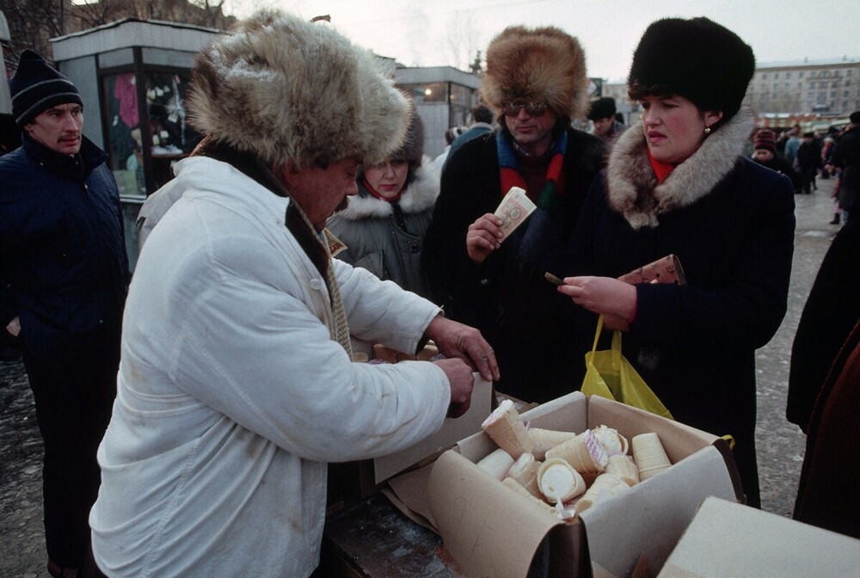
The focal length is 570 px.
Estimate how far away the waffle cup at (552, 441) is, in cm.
136.0
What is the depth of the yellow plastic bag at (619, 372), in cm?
163.3
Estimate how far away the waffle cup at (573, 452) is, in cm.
125.7
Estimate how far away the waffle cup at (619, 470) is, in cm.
124.1
